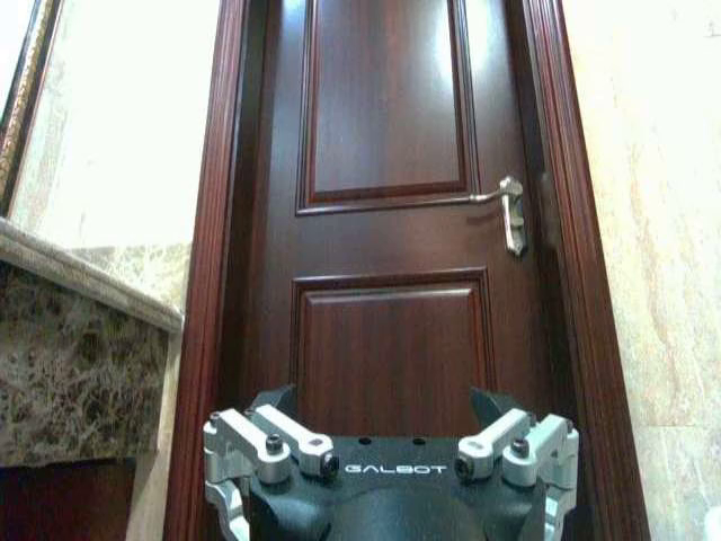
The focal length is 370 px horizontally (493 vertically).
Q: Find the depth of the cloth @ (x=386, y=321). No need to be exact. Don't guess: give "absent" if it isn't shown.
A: absent
